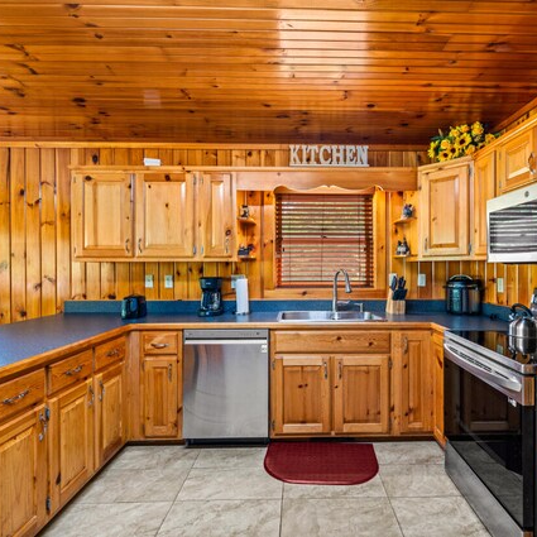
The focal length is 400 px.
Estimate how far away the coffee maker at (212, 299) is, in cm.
316.8
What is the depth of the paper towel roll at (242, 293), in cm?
330.1
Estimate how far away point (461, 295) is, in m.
3.164
